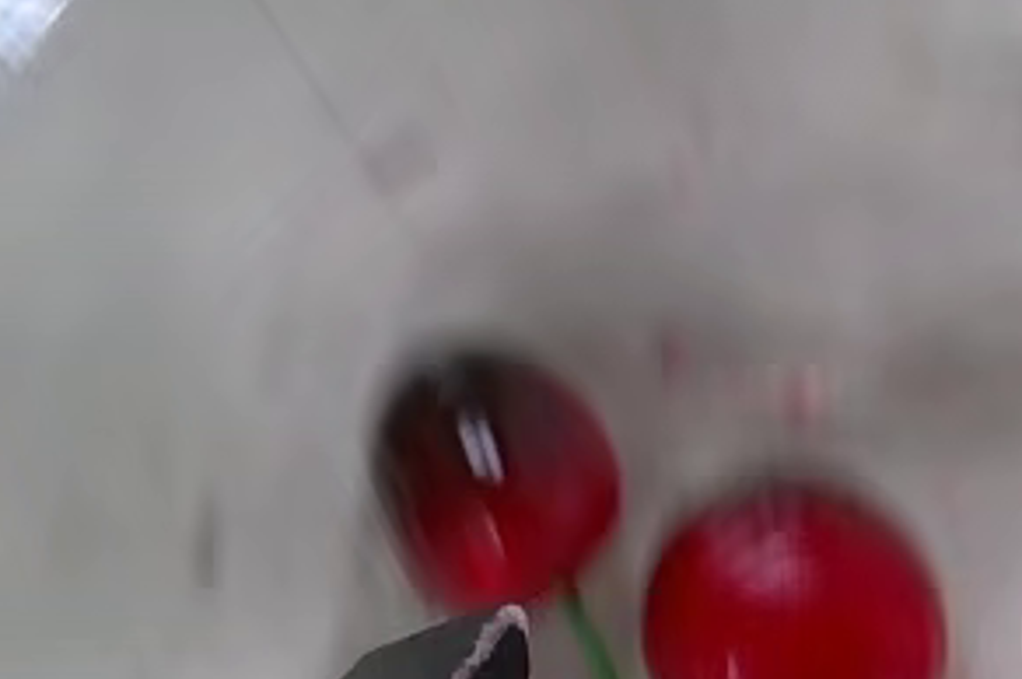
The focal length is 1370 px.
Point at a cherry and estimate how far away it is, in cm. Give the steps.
Pixel: (495, 463)
Edges: (444, 357), (548, 591)
Size in the image = sqrt((548 - 444)^2 + (591 - 357)^2) = 256 px
Physical size: about 2.7 cm
Distance = focal length * physical size / size in the image = 1370 * 2.7 / 256 = 14.4 cm
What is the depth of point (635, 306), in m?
0.155
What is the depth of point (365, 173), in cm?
15.8
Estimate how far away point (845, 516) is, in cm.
14.7
